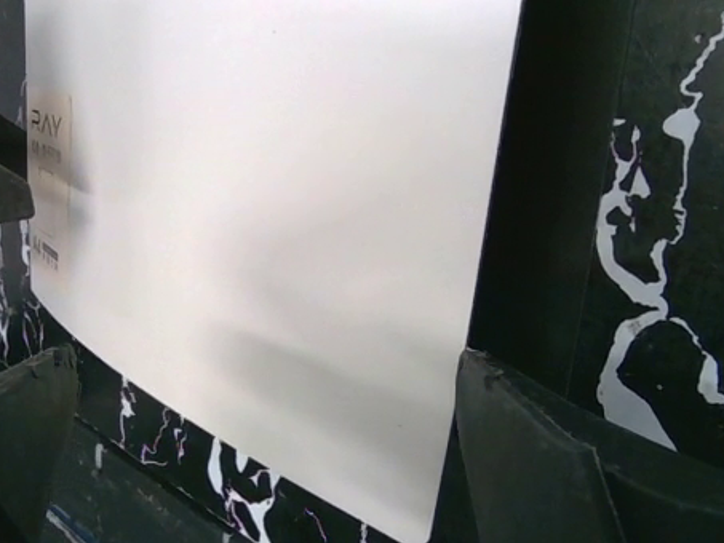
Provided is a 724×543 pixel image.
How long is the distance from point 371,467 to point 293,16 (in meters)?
0.120

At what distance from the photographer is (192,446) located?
0.285 metres

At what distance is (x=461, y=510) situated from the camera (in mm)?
208

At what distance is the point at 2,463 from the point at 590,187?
0.140 metres

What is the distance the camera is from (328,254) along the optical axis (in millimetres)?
183

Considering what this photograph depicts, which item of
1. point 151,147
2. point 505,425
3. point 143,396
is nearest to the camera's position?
point 505,425

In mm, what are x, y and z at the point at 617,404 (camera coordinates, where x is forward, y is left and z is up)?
(175, -62, -33)

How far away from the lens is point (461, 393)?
0.145 m

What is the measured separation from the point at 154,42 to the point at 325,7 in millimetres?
68

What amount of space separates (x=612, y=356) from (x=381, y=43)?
9.4cm

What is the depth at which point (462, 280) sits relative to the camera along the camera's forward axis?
166 mm

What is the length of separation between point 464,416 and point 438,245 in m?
0.041

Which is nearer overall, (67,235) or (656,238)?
(656,238)

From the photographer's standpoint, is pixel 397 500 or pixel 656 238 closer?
pixel 656 238

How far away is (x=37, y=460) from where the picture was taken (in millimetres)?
122

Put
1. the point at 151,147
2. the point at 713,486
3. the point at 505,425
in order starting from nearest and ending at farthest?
1. the point at 713,486
2. the point at 505,425
3. the point at 151,147

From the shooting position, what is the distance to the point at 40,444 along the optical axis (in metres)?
0.123

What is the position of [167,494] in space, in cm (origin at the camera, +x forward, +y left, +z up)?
(30.8, 9.0, -10.2)

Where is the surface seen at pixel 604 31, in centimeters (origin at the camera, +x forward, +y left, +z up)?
(16.5, -5.5, 5.5)

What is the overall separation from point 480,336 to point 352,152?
6.3 centimetres

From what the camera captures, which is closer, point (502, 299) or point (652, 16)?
point (652, 16)

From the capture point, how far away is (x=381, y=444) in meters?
0.182

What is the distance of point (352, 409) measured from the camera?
0.185 meters
